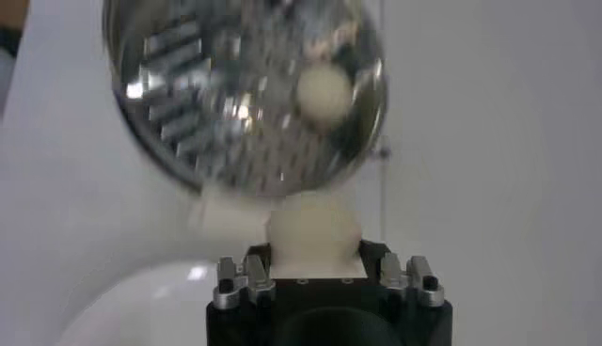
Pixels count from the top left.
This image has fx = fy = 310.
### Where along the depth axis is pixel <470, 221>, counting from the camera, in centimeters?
Roughly 68 cm from the viewpoint.

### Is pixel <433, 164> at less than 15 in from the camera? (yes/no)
No

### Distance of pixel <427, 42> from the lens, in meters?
Looks like 0.71 m.

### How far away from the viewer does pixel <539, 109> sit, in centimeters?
Estimated at 84 cm.

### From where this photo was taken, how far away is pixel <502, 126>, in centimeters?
77 cm.

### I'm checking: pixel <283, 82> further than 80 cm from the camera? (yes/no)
No

